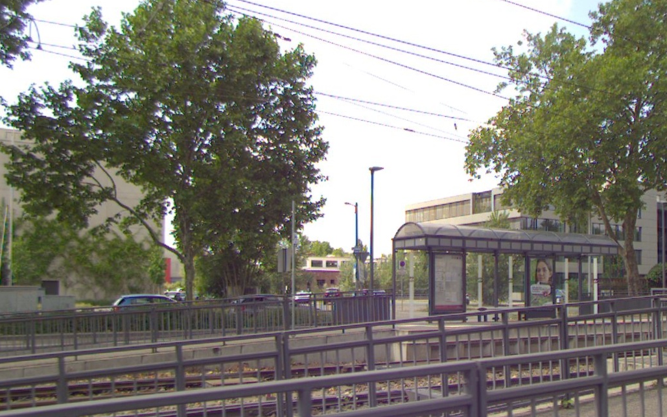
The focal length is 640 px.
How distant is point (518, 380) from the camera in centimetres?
1021

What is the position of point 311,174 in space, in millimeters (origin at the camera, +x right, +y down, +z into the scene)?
(-848, -1290, 26372)

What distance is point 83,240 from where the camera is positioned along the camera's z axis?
6250cm

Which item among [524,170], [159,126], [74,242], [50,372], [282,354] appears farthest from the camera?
[74,242]

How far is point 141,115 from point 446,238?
47.9 feet

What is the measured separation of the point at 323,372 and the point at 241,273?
28857mm

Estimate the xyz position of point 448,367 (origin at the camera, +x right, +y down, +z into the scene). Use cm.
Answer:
(218, 289, 1177)

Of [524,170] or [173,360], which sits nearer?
[173,360]

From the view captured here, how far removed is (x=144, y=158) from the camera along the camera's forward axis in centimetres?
2764

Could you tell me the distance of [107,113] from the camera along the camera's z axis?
2494 cm

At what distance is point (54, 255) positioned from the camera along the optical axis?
6142 centimetres

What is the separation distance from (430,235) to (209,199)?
10933 mm

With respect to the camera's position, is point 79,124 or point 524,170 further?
point 524,170

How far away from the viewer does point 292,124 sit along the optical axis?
2724cm

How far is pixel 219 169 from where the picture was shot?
25.2 m

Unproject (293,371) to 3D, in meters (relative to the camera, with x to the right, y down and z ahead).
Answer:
(-0.67, 2.68, 10.88)

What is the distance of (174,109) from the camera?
29.1 m

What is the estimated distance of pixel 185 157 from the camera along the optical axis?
85.5 ft

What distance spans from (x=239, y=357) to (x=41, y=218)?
53.9 m

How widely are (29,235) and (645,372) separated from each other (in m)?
62.3

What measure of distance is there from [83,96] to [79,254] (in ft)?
132

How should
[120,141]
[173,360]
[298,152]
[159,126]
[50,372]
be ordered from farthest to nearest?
[159,126]
[298,152]
[120,141]
[173,360]
[50,372]

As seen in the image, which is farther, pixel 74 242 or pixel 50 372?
pixel 74 242
